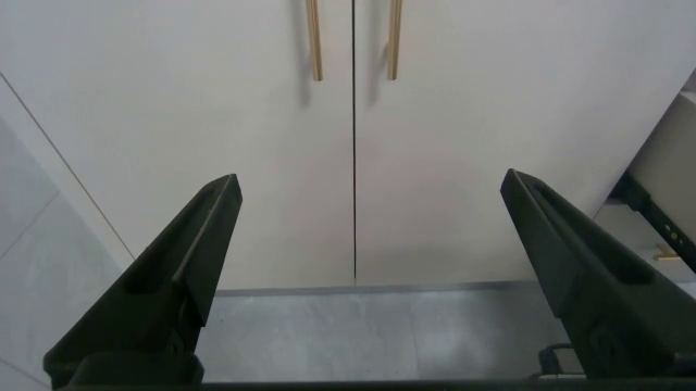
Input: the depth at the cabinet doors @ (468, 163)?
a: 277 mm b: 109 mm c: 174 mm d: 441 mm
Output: d: 441 mm
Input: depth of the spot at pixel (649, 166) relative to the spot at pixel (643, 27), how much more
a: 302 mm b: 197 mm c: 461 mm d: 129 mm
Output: d: 129 mm
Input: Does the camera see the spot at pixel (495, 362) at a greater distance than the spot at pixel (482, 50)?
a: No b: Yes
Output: b: Yes
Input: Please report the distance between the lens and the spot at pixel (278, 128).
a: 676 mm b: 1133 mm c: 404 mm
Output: c: 404 mm
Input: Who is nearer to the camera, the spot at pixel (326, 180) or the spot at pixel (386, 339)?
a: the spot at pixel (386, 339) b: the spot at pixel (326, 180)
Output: b: the spot at pixel (326, 180)
